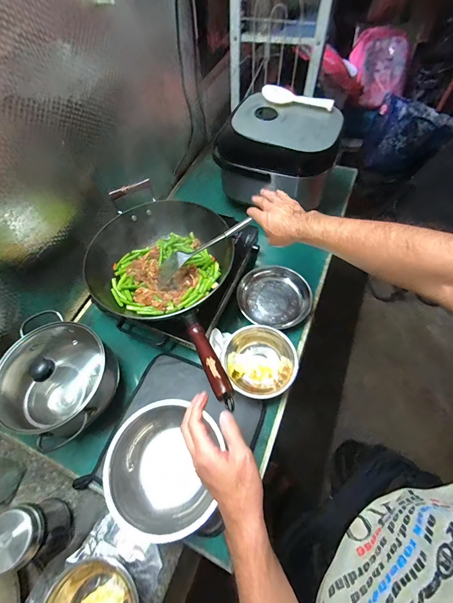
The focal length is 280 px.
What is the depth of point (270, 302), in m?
0.709
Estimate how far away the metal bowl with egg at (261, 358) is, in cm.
63.3
